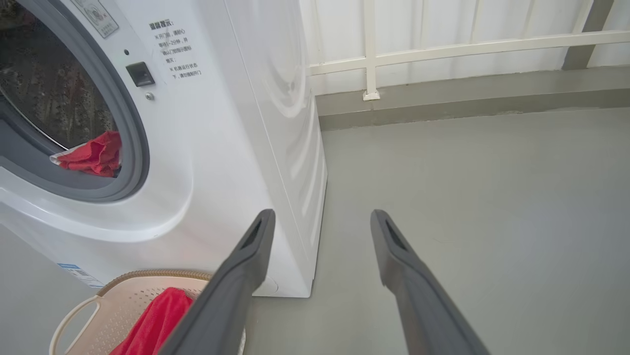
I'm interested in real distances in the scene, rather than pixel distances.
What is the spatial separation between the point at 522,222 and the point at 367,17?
0.906m

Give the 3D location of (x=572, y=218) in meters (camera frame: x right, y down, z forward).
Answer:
(0.627, 0.045, 0.562)

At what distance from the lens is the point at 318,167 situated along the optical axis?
675 mm

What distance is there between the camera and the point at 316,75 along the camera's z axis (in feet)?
3.989

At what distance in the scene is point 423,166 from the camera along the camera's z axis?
2.689ft

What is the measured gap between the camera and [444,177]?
2.495ft

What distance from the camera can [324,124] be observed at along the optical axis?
1.129 metres

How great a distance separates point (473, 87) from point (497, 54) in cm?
21.0

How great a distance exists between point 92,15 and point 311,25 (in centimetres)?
101.3

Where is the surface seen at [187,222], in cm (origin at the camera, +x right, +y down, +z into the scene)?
(-19.9, 3.6, 37.3)

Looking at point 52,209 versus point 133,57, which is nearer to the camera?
point 133,57

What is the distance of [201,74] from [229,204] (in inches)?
6.67

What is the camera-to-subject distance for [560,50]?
1.014m

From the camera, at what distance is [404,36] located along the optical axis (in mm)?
1028

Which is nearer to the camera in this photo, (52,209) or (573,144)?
(52,209)

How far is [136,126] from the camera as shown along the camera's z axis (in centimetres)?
29.3

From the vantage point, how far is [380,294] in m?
0.517

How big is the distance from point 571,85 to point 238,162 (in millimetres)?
1370

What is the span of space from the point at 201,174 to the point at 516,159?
917 mm

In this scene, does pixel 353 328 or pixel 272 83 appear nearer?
pixel 272 83

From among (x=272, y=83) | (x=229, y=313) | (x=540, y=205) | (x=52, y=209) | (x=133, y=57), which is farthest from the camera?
(x=540, y=205)

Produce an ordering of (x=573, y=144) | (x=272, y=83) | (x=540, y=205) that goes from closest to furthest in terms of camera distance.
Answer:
(x=272, y=83)
(x=540, y=205)
(x=573, y=144)

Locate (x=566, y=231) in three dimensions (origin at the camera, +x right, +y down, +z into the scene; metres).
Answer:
(0.587, 0.074, 0.539)
